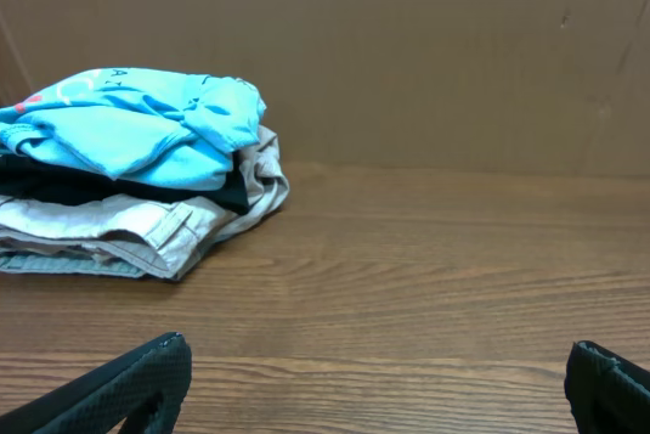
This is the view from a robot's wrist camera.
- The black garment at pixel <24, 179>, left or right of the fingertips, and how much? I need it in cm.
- Just about 29.1 cm left.
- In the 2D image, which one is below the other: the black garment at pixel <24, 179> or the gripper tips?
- In the 2D image, the gripper tips are below the black garment at pixel <24, 179>.
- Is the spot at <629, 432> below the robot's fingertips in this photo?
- Yes.
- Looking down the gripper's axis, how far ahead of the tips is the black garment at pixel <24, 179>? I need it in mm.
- Approximately 227 mm.
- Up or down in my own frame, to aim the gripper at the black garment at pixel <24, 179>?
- Move down.
